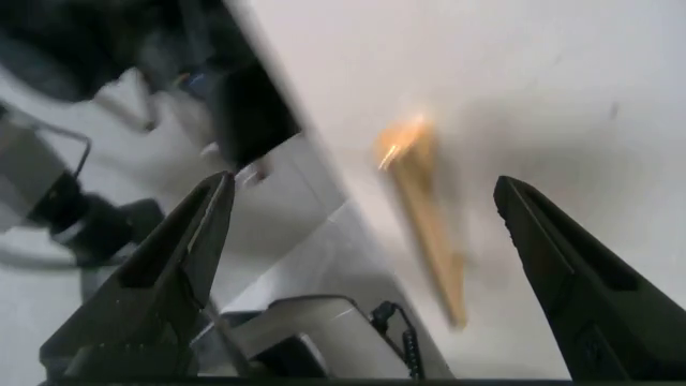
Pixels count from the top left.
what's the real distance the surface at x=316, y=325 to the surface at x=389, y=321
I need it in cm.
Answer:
~15.5 cm
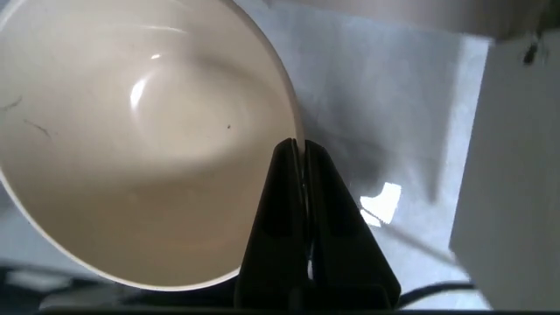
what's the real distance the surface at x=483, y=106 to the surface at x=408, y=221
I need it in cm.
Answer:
~36.1 cm
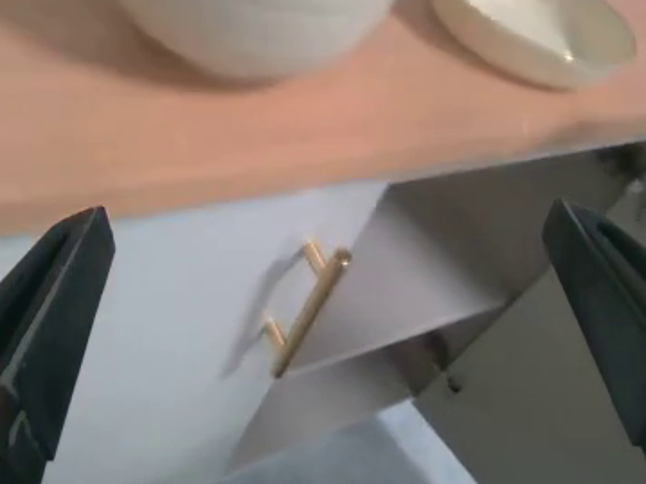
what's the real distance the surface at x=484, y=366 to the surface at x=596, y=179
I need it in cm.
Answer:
~33.1 cm
